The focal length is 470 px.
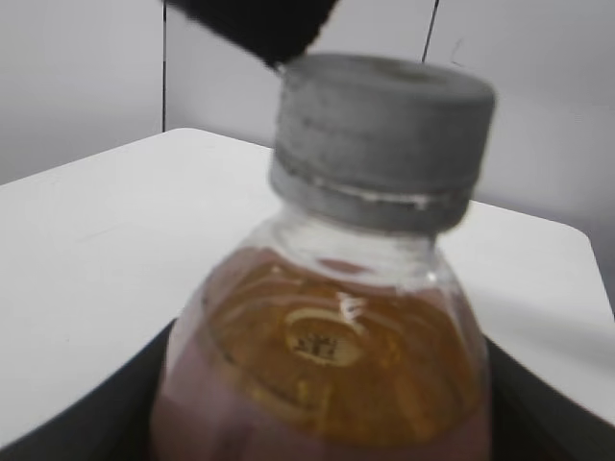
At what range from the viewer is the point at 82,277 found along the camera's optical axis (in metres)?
0.349

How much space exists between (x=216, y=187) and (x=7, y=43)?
0.265 m

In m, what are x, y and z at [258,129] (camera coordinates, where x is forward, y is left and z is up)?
(0.678, 0.070, 0.123)

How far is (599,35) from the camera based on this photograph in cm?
48.9

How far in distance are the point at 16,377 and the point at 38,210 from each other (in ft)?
0.677

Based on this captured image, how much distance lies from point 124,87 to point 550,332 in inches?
23.07

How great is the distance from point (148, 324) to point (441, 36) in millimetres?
453

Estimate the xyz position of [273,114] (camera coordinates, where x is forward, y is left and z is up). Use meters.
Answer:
(0.663, 0.048, 0.140)

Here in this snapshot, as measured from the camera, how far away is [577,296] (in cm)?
41.3

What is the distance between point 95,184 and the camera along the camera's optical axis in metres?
0.489

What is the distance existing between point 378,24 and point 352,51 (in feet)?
0.141

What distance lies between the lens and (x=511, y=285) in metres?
0.416

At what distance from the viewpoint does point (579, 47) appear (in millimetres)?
501

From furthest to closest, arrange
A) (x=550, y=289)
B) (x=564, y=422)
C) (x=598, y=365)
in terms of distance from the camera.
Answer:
1. (x=550, y=289)
2. (x=598, y=365)
3. (x=564, y=422)

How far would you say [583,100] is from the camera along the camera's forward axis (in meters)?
0.515

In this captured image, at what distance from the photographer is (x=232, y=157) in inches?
24.16

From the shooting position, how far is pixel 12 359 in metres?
0.272

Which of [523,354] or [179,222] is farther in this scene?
[179,222]

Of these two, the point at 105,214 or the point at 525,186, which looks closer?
the point at 105,214

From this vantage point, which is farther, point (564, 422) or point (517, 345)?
point (517, 345)

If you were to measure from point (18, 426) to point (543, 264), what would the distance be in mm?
435

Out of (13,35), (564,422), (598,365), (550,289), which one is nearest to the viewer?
(564,422)

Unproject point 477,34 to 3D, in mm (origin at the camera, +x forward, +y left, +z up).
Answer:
(540, -192, 205)
